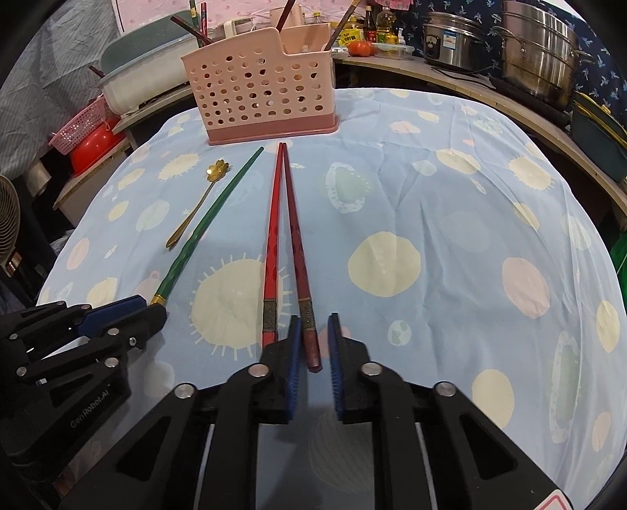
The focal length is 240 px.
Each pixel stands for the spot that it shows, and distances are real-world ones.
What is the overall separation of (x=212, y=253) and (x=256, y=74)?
213 millimetres

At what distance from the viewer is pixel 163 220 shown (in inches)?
8.03

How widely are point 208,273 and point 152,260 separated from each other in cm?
6.6

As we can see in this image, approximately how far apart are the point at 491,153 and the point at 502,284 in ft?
0.66

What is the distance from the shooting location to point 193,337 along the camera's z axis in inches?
5.06

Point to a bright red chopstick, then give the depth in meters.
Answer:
(270, 251), 0.161 meters

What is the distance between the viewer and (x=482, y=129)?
0.838ft

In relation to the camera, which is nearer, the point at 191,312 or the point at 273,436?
the point at 273,436

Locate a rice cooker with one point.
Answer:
[450,35]

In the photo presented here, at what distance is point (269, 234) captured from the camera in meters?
0.17

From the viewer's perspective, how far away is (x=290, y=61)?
19.7 cm

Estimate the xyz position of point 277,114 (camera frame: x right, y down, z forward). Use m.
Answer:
(-0.046, -0.182, 0.254)

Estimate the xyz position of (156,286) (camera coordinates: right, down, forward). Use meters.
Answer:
(-0.121, 0.017, 0.156)

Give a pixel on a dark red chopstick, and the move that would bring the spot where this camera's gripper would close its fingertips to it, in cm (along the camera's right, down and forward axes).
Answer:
(298, 258), offset (-1.2, -4.0, 2.5)

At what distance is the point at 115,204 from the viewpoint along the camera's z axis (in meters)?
0.24

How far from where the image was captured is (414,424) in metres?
0.05

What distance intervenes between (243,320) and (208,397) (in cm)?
7.1

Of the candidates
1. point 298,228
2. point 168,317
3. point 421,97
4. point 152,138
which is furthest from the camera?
point 152,138

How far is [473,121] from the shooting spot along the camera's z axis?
0.885ft

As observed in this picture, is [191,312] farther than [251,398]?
Yes
